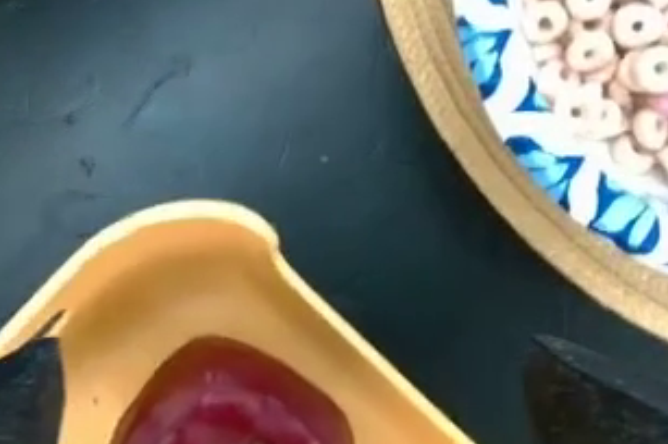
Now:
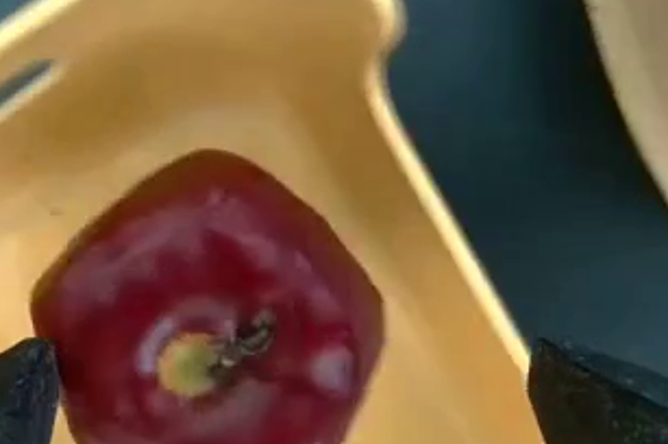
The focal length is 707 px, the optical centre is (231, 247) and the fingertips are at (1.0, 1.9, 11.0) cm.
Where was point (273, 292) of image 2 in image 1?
[261, 430]
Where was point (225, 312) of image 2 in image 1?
out of view
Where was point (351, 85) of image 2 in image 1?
[275, 274]
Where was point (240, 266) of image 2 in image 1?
[236, 418]
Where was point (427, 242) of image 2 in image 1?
[372, 371]
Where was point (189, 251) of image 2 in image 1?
[200, 416]
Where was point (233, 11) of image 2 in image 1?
[183, 244]
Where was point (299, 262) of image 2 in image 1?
[274, 404]
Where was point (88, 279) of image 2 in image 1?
out of view
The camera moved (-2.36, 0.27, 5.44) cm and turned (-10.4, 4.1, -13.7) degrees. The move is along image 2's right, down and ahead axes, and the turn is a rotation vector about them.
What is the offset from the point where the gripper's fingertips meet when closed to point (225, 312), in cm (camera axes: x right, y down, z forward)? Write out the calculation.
Match in image 1: out of view, so can't triangulate
Depth by eye ≈ 12.1 cm
Right of the camera = (x - centre x) · depth / focal length = (225 - 231) · 12.1 / 707 = -0.1 cm
Down from the camera = (y - centre y) · depth / focal length = (312 - 247) · 12.1 / 707 = 1.1 cm
From the fingertips = (right, down, depth) - fingertips = (-0.1, 1.1, 12.1) - (1.0, 1.9, 11.0) = (-1.1, -0.8, 1.1) cm
Would the fingertips close on that exact spot? maybe
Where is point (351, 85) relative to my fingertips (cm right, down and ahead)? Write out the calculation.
Match in image 1: (275, 274)
Lens distortion: small
Corrected for the turn = (275, 274) rotated by (10.4, -4.1, 13.7) degrees = (233, 150)
Disparity in x = 233 - 351 = -118 px
Pixels from centre = 233 - 231 = 2 px
Depth = (focal length · move right - pixels from centre · move ahead) / disparity = (707 · (-2.36) - 2 · 5.44) / (-118) = (-1668.52 - 10.88) / (-118) = -1679.4 / (-118) = 14.2 cm
Right of the camera = (x - centre x) · depth / focal length = (351 - 231) · 14.2 / 707 = 2.4 cm
Down from the camera = (y - centre y) · depth / focal length = (85 - 247) · 14.2 / 707 = -3.3 cm
From the fingertips = (right, down, depth) - fingertips = (2.4, -3.3, 14.2) - (1.0, 1.9, 11.0) = (1.4, -5.2, 3.2) cm
Would the fingertips close on that exact spot? no
